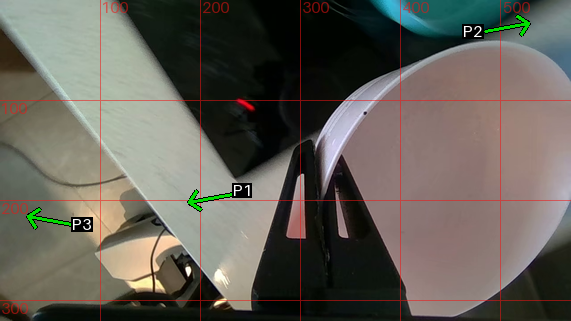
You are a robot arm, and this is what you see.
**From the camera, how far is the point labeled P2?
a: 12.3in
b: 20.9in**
a

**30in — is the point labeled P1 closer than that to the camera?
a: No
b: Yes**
b

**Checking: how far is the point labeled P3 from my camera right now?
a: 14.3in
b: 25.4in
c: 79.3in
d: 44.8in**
d

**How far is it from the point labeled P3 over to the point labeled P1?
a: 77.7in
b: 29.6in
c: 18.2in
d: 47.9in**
d

